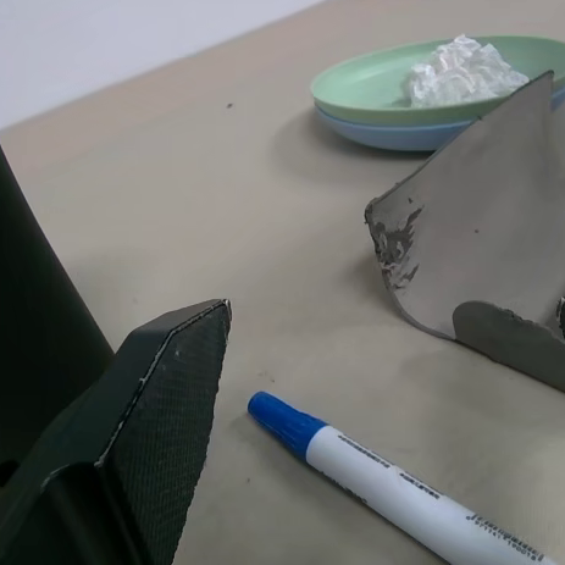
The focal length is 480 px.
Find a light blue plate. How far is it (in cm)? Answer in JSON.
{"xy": [420, 131], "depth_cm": 27.1}
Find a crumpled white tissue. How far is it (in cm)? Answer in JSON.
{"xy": [463, 66], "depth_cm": 30.2}
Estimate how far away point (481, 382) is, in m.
0.151
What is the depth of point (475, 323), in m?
0.148
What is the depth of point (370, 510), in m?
0.125
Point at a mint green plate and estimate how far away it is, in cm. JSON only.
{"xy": [371, 82], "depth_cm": 39.3}
